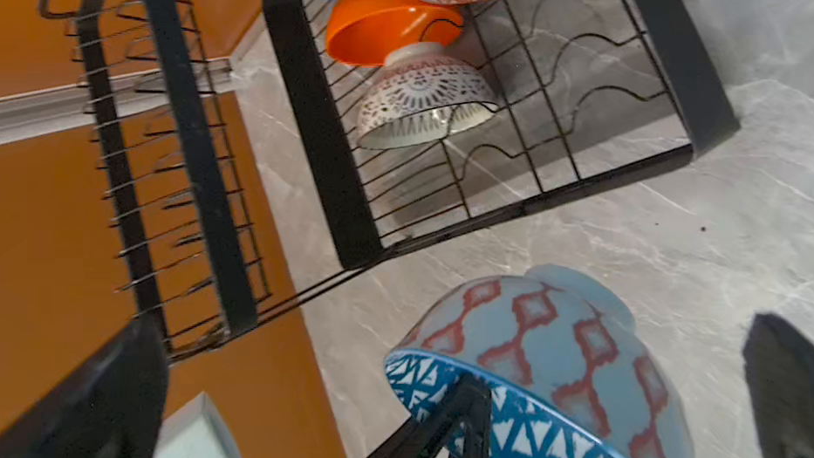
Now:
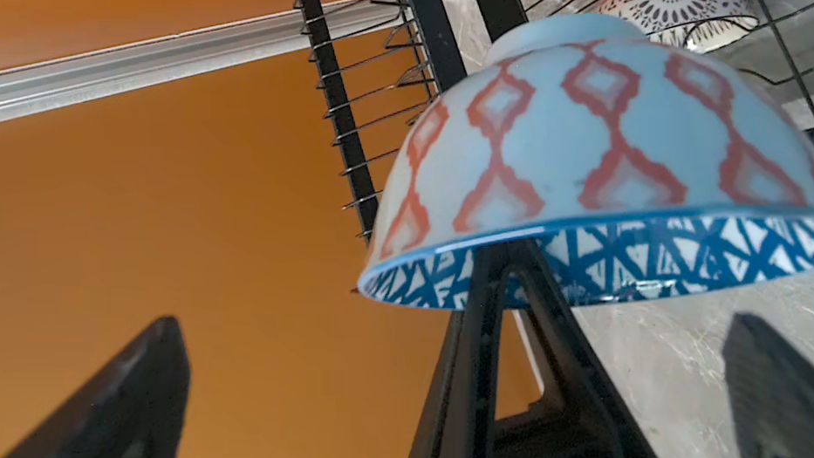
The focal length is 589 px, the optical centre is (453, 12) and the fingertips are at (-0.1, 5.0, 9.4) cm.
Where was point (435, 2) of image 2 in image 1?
[191, 92]
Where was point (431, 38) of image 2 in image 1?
[184, 128]
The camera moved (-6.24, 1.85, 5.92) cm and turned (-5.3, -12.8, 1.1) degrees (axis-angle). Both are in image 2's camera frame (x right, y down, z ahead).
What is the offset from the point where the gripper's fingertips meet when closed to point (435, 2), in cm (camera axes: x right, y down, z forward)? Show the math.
Same point in image 1: (191, 92)
Lens distortion: small
Without the rotation = (191, 92) rotated by (5.3, 12.8, -1.1) degrees = (339, 37)
Shift in x = 339 − 435 = -96 px
Pixels from centre = 339 − 453 = -114 px
Depth = (focal length × move right − pixels from centre × move ahead) / shift = (589 × (-6.24) − (-114) × 5.92) / (-96) = (-3675.36 − (-674.88)) / (-96) = -3000.48 / (-96) = 31.3 cm
Right of the camera = (x − centre x) × depth / focal length = (435 − 453) × 31.3 / 589 = -1.0 cm
Down from the camera = (y − centre y) × depth / focal length = (2 − 12) × 31.3 / 589 = -0.5 cm
Offset = (right, down, depth) − fingertips = (-1.0, -0.5, 31.3) − (-0.1, 5.0, 9.4) = (-0.9, -5.5, 21.9) cm
Would the fingertips close on that exact spot? no
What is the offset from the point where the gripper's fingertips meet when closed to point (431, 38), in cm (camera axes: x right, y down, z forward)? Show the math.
Same point in image 1: (184, 128)
Lens distortion: small
Without the rotation = (184, 128) rotated by (5.3, 12.8, -1.1) degrees = (335, 69)
Shift in x = 335 − 431 = -96 px
Pixels from centre = 335 − 453 = -118 px
Depth = (focal length × move right − pixels from centre × move ahead) / shift = (589 × (-6.24) − (-118) × 5.92) / (-96) = (-3675.36 − (-698.56)) / (-96) = -2976.8 / (-96) = 31.0 cm
Right of the camera = (x − centre x) × depth / focal length = (431 − 453) × 31.0 / 589 = -1.2 cm
Down from the camera = (y − centre y) × depth / focal length = (38 − 12) × 31.0 / 589 = 1.4 cm
Offset = (right, down, depth) − fingertips = (-1.2, 1.4, 31.0) − (-0.1, 5.0, 9.4) = (-1.1, -3.6, 21.6) cm
Would the fingertips close on that exact spot? no
